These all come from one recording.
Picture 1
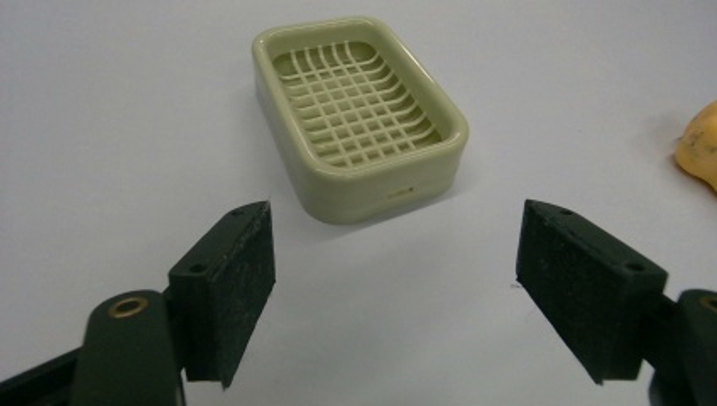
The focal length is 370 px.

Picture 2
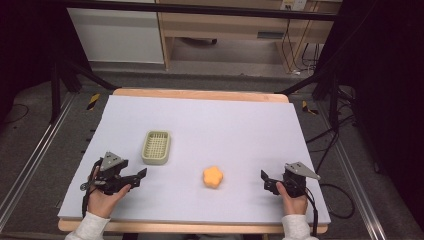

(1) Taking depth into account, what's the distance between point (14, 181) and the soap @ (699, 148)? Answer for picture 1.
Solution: 358 mm
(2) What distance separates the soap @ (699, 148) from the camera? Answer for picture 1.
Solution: 202 mm
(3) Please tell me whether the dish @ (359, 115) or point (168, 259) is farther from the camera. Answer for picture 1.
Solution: the dish @ (359, 115)
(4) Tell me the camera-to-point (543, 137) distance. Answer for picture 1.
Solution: 225 mm
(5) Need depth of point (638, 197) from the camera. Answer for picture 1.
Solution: 203 mm
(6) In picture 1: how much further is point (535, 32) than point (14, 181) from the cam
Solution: 118 mm
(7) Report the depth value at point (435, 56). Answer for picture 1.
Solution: 267 mm
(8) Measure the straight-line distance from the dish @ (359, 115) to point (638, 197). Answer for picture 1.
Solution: 161 mm
